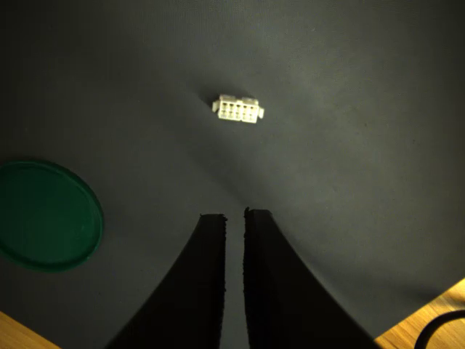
**Question:** which way does the lid move in the image to get to the white terminal, up or down?
A: up
B: down
**Answer:** A

**Question:** Which side of the image would the lid move toward on its way to the white terminal, the left or the right?
A: left
B: right
**Answer:** B

**Question:** Looking at the gripper camera image, is the white terminal wider than 3 cm?
A: No
B: Yes
**Answer:** A

